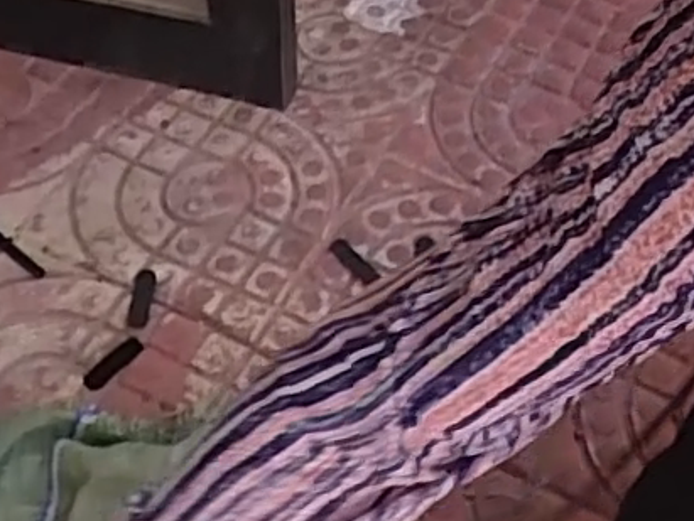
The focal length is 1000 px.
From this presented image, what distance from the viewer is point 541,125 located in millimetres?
1048

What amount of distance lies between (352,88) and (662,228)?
83.2cm

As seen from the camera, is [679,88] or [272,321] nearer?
[679,88]

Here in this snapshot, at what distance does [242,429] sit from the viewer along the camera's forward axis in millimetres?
361

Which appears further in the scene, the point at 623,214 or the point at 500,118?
the point at 500,118

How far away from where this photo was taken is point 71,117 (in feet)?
3.378

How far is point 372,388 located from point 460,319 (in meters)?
0.047

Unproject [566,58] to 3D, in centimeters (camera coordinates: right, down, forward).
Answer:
(24.3, -22.4, 111.0)

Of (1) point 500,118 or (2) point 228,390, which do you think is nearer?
(2) point 228,390

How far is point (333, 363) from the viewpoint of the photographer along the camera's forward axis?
356 mm

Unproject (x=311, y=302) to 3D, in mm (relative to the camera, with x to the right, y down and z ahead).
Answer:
(-31, 37, 882)

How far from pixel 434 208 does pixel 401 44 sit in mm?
253

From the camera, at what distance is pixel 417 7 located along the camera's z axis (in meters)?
1.162

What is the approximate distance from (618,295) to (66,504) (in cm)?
56.3

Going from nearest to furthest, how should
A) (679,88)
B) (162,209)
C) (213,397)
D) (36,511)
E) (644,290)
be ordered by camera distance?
1. (679,88)
2. (644,290)
3. (36,511)
4. (213,397)
5. (162,209)

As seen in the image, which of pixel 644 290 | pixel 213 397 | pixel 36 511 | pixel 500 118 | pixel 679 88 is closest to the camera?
pixel 679 88

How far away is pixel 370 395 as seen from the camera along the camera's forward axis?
33.7 cm

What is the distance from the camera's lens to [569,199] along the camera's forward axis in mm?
278

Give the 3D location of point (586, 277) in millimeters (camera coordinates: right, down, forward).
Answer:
(65, 5, 272)

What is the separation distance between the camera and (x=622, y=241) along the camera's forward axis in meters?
0.265

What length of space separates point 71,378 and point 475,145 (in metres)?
0.457

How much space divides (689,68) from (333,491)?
0.196 meters

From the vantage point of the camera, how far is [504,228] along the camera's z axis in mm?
301
